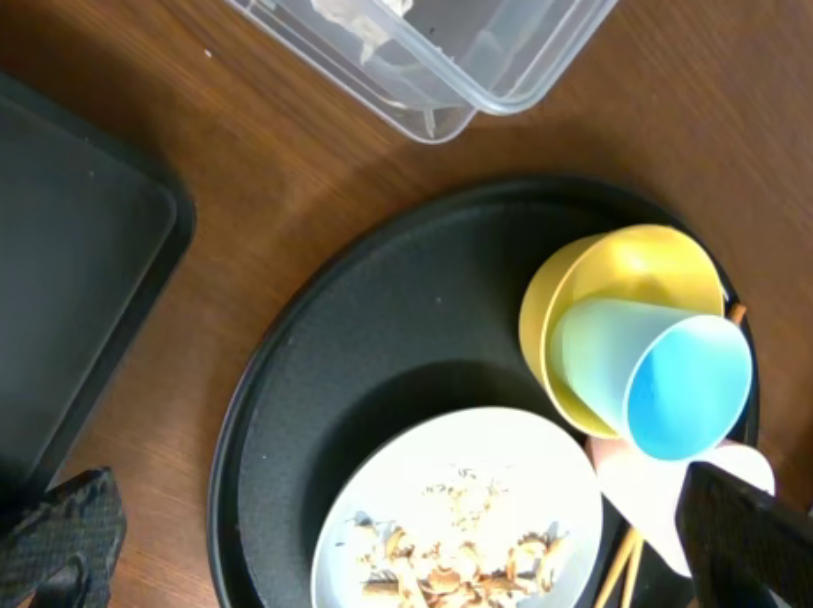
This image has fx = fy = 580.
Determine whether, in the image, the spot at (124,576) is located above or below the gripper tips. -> Below.
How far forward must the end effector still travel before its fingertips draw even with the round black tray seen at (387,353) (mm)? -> 202 millimetres.
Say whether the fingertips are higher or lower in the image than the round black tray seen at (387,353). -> Lower.
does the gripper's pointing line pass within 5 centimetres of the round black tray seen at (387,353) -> No.
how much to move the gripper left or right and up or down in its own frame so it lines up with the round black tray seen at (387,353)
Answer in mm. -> Left 10 millimetres; down 98 millimetres.
